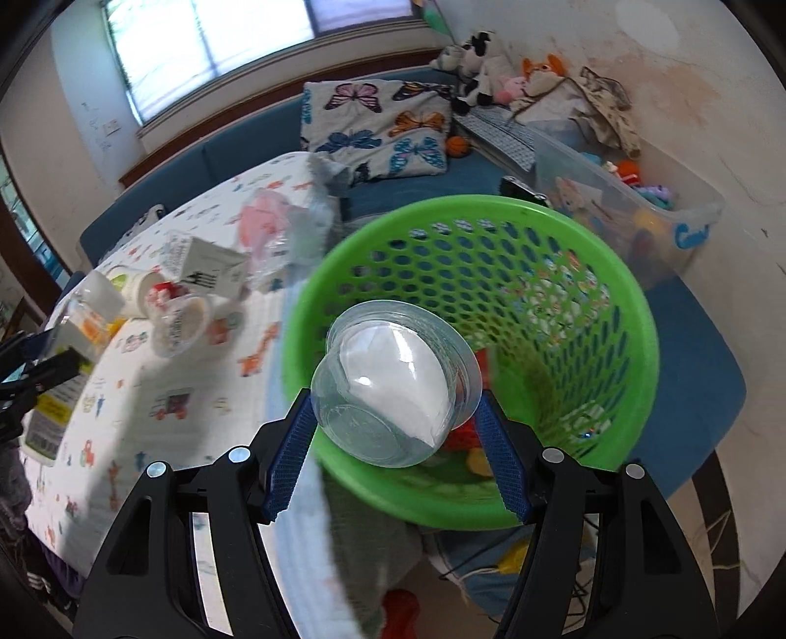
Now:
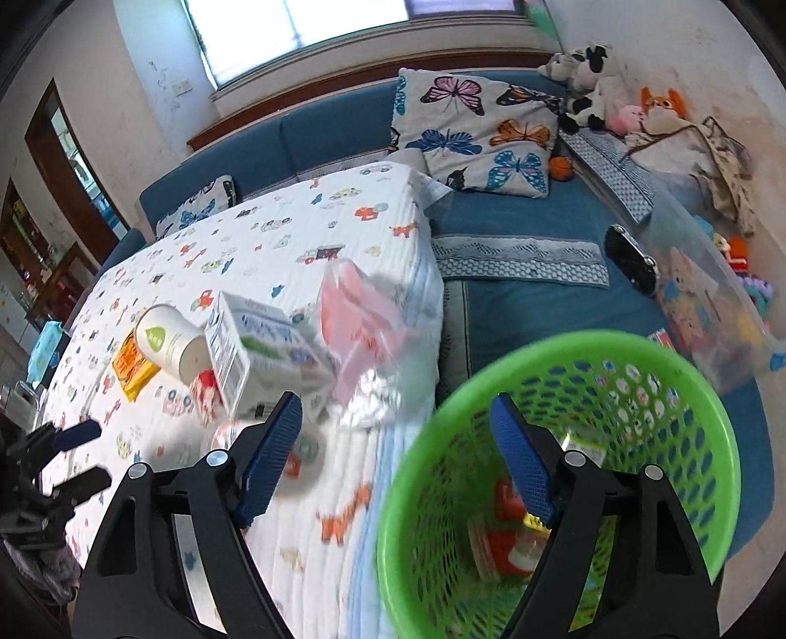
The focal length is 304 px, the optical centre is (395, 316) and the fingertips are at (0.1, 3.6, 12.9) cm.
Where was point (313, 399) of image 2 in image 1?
[234, 274]
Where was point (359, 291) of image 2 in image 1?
[265, 205]
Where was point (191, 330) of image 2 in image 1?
[145, 271]
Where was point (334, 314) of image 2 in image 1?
[249, 225]
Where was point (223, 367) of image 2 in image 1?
[173, 259]
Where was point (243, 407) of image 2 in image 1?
[186, 273]
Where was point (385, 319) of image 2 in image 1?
[279, 205]
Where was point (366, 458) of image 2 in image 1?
[275, 307]
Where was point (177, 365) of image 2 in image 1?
[136, 295]
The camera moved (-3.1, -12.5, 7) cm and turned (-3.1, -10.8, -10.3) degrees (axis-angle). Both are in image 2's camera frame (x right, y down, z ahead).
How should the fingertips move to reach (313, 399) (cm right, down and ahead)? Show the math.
Same point in image 1: (234, 274)
Lens distortion: too large to triangulate
Estimated depth ~ 18.7 cm
Right of the camera ~ -5.3 cm
Down from the camera ~ 5.4 cm
Offset = (right, down, depth) - fingertips = (-5.3, 5.4, 18.7) - (0.1, 3.6, 12.9) = (-5.4, 1.8, 5.8) cm
Would closing now pinch that exact spot? no
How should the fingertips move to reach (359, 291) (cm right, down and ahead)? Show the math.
Same point in image 1: (265, 205)
Lens distortion: too large to triangulate
Estimated depth ~ 19.5 cm
Right of the camera = (x - centre x) * depth / focal length = (359 - 395) * 19.5 / 304 = -2.3 cm
Down from the camera = (y - centre y) * depth / focal length = (291 - 316) * 19.5 / 304 = -1.6 cm
Offset = (right, down, depth) - fingertips = (-2.3, -1.6, 19.5) - (0.1, 3.6, 12.9) = (-2.4, -5.2, 6.6) cm
Would closing now pinch that exact spot? no
